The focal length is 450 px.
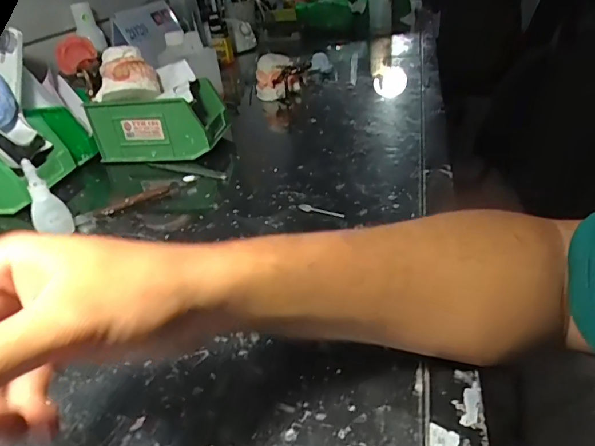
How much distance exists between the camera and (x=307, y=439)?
0.846 ft

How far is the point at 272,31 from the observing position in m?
1.594

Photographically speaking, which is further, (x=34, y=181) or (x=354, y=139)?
(x=354, y=139)

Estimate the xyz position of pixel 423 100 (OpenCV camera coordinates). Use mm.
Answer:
(208, -203, 746)

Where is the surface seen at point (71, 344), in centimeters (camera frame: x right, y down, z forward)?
(-8.5, 4.6, 17.0)

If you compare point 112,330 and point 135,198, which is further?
point 135,198

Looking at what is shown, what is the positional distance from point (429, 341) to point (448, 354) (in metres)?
0.019

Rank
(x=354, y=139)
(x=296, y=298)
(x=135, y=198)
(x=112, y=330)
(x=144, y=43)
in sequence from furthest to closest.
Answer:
(x=144, y=43)
(x=354, y=139)
(x=135, y=198)
(x=296, y=298)
(x=112, y=330)

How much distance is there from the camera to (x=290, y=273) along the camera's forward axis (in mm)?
227

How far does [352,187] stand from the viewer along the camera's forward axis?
50.3cm

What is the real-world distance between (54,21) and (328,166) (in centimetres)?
59.3

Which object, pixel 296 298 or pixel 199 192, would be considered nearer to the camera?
pixel 296 298

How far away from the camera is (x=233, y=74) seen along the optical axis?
46.54 inches

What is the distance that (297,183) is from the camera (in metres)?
0.533

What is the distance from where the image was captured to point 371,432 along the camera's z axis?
0.256 metres

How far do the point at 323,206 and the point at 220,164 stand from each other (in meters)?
0.189

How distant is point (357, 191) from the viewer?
1.624 feet

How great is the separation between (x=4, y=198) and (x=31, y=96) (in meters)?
0.189

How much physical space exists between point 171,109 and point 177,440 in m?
0.433

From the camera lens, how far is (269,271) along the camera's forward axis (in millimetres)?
223

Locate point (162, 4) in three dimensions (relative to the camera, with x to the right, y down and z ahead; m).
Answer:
(-0.316, -0.512, 1.058)

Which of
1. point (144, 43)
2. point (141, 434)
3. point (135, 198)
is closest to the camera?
point (141, 434)

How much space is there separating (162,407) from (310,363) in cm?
9.9
